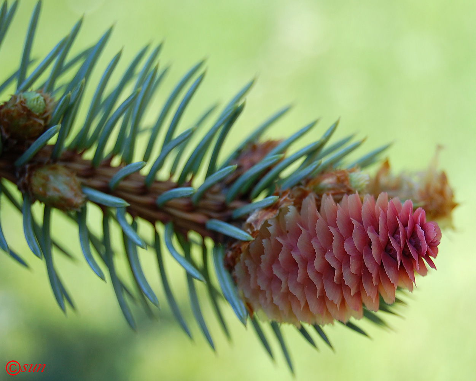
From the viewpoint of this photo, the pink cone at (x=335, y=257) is 10.5 centimeters away.
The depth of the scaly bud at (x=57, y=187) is 11.4 centimeters.
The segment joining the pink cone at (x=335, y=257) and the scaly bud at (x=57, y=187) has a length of 5.4 centimeters.
